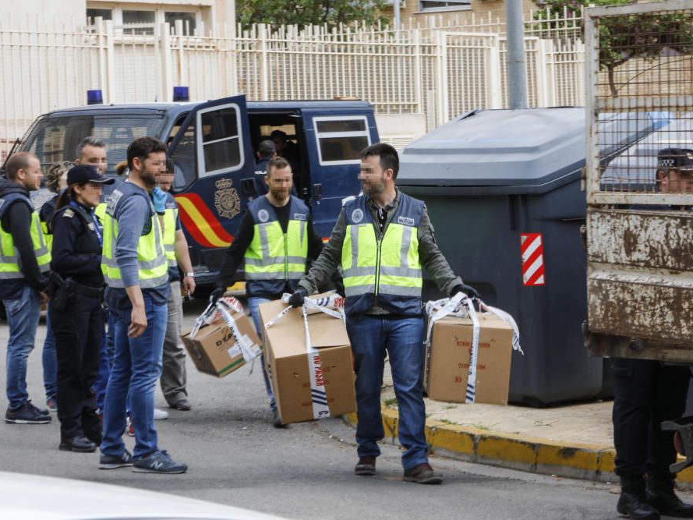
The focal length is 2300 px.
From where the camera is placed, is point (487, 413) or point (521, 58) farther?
point (521, 58)

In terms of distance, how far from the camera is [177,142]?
21731mm

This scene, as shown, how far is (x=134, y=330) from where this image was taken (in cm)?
1150

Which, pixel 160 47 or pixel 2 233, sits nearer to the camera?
pixel 2 233

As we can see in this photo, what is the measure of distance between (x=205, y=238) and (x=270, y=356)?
399 inches

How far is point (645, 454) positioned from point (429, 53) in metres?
29.3

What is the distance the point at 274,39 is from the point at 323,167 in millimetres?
11384

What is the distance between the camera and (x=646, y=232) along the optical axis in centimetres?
938

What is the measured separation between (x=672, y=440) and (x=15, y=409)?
541 centimetres

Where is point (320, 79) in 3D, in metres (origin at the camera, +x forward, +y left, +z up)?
(36.20, 0.40, 2.85)

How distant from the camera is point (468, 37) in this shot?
4090 centimetres

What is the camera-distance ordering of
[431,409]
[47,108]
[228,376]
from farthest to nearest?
[47,108], [228,376], [431,409]

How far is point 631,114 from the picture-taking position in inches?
402

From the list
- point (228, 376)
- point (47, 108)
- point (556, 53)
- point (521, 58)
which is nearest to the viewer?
point (228, 376)

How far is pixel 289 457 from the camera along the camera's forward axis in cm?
1305

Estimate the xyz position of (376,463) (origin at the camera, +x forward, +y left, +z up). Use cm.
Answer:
(1257, -16, -111)

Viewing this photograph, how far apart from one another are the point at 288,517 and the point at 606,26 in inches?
107

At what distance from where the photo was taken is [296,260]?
47.0ft

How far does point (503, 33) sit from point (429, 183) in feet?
109

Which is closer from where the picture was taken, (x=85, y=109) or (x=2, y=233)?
(x=2, y=233)

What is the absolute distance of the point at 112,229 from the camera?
1176cm

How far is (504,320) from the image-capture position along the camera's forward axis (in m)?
11.6

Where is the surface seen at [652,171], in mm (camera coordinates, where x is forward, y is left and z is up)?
(9825, -1306, 380)
